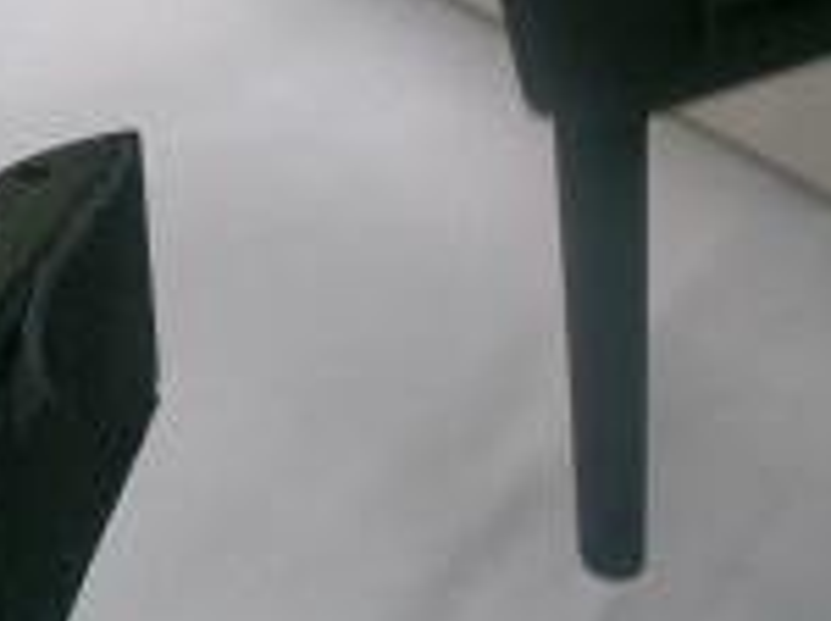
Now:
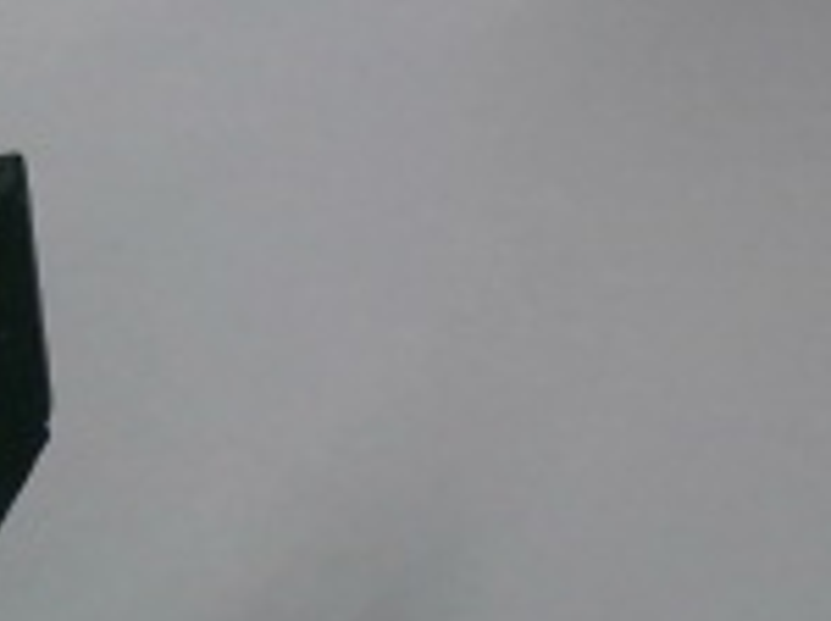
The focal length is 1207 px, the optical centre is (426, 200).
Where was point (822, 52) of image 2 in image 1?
[765, 444]
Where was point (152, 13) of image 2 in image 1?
hidden
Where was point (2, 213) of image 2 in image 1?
on the gripper
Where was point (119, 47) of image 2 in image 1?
hidden
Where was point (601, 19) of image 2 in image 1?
[527, 430]
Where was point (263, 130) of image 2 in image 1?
out of view
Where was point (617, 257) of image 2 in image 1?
out of view
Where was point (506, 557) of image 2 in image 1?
out of view
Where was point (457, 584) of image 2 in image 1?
out of view
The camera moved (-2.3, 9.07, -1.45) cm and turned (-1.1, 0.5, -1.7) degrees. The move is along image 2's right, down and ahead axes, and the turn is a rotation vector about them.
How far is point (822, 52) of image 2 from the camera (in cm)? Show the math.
In image 1: (765, 444)
Lens distortion: small
Without the rotation = (765, 444) rotated by (1.1, -0.5, 1.7) degrees = (745, 429)
Disparity in y = 429 - 52 = 377 px
Pixels from centre = 429 - 200 = 229 px
Depth = (focal length * move down - pixels from centre * move ahead) / disparity = (1207 * 9.07 - 229 * (-1.45)) / 377 = (10947.49 - (-332.05)) / 377 = 11279.54 / 377 = 29.9 cm
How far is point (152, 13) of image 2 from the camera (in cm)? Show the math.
In image 1: hidden, so can't triangulate
Depth ~ 25.7 cm
